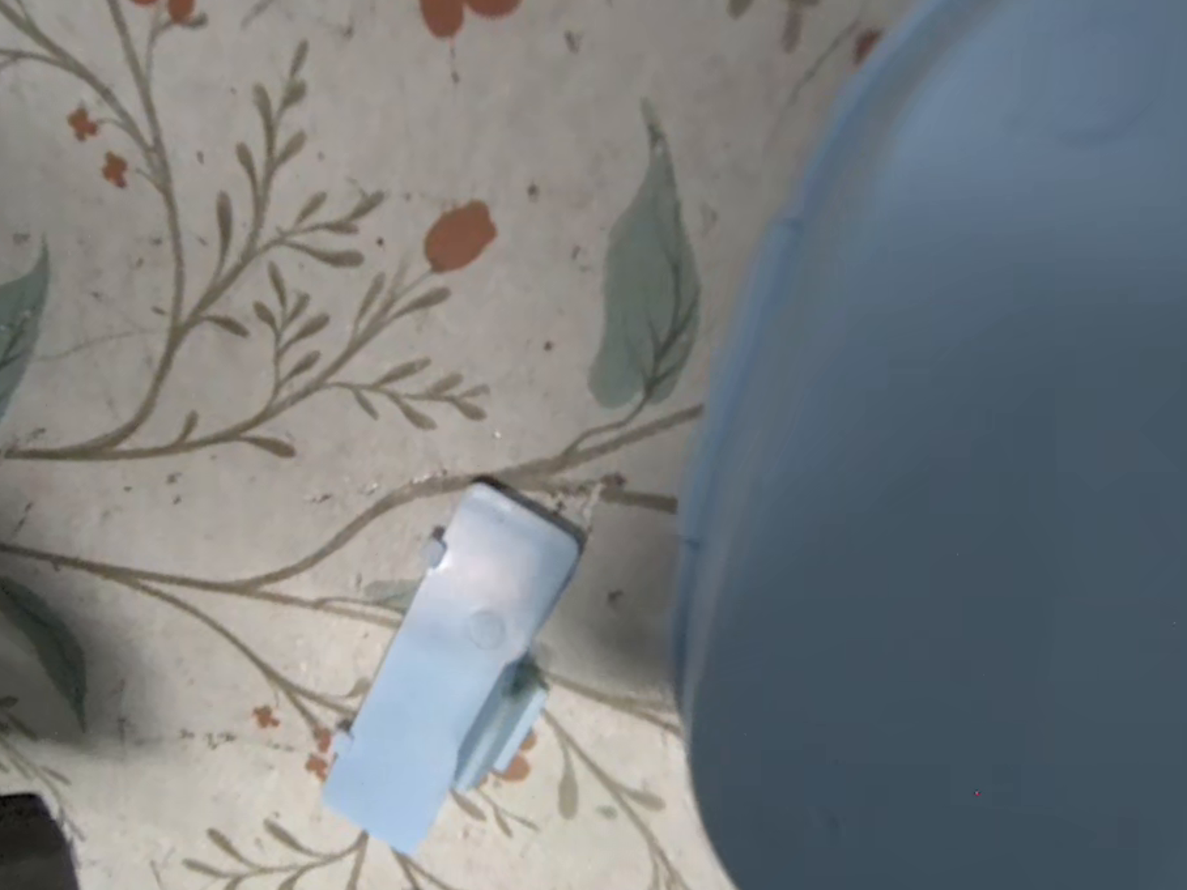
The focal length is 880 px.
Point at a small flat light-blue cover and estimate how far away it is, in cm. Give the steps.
Pixel: (452, 669)
Endpoints: (392, 641), (539, 711)
Apparent size = sqrt((539 - 392)^2 + (711 - 641)^2) = 163 px
Actual size: about 2.3 cm
Distance = focal length * actual size / apparent size = 880 * 2.3 / 163 = 12.4 cm
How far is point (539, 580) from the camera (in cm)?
12.1
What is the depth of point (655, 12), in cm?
9.8
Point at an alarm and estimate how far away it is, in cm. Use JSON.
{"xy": [1131, 493], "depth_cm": 6.5}
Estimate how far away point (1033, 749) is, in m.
0.072
